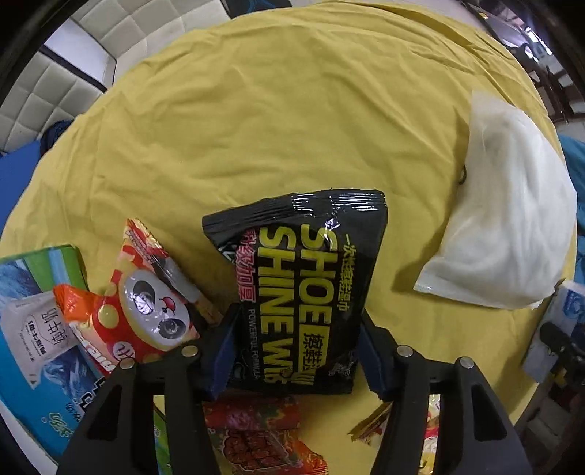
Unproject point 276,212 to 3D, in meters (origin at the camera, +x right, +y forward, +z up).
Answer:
(-0.007, 0.095, 0.015)

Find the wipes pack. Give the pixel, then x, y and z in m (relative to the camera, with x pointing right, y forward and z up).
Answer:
(307, 292), at (0.006, 0.096, -0.020)

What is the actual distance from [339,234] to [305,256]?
1.7cm

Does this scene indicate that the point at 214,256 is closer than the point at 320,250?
No

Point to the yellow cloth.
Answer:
(293,110)

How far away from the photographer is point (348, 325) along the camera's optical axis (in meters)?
0.10

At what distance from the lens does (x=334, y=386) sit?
0.11m

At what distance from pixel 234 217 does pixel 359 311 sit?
73 mm

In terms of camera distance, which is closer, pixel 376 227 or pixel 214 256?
pixel 376 227

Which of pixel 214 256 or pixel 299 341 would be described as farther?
pixel 214 256

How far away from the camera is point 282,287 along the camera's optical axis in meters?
0.10

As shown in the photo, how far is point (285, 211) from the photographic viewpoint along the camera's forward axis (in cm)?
9.5

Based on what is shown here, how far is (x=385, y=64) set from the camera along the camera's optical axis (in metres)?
0.14

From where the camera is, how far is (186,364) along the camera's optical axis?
7.1 centimetres

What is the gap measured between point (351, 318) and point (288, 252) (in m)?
0.04

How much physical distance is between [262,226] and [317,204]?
2.5cm

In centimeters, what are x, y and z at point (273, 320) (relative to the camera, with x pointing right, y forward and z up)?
(-0.9, 9.9, -3.4)

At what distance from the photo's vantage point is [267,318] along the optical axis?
9.9 centimetres

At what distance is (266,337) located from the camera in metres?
0.10
